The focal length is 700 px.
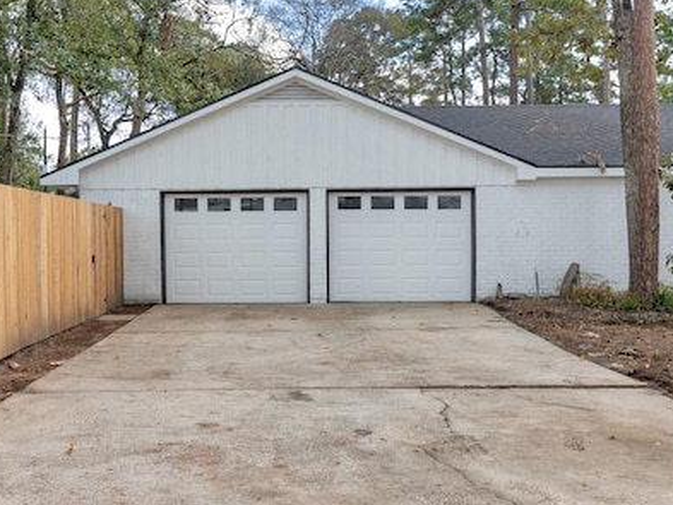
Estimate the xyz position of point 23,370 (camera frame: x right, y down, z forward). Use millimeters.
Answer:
(-2997, 1130, 6543)

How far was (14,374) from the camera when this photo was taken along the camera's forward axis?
20.8 feet

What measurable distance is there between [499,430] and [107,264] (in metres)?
8.40

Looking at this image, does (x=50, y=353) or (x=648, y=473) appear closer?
(x=648, y=473)

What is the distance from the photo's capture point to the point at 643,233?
1079 cm

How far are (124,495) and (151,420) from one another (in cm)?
146

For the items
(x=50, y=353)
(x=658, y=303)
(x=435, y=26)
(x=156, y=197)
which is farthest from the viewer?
(x=435, y=26)

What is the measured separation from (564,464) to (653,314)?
6.96m

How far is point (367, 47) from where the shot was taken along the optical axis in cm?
2757

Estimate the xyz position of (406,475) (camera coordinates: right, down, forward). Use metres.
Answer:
(0.37, 1.19, 3.73)

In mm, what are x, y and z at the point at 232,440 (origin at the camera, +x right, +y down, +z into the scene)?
(-653, 1175, 4314)

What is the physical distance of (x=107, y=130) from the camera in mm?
23031

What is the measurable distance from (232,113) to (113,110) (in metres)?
12.5

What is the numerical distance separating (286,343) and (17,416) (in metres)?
3.81

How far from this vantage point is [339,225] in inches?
499

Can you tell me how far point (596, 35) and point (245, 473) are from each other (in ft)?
37.3

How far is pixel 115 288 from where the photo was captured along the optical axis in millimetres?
11981

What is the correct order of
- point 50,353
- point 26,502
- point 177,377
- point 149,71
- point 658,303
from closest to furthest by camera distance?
point 26,502 → point 177,377 → point 50,353 → point 658,303 → point 149,71

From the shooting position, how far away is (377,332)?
9.12 metres

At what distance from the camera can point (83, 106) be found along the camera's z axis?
2605 cm

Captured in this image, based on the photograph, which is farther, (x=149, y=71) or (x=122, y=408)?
(x=149, y=71)

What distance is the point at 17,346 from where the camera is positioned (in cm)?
726

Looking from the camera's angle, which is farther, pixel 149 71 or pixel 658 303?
pixel 149 71
